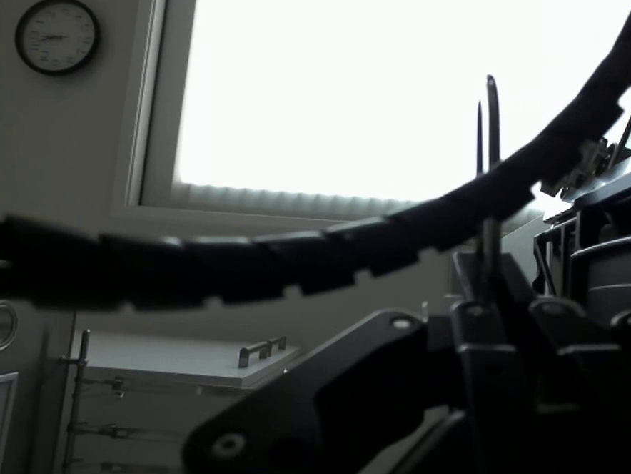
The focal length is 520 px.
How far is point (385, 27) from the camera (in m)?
1.772
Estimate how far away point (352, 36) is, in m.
1.760
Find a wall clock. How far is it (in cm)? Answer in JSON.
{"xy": [56, 36], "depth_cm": 162.4}
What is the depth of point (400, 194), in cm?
170.3
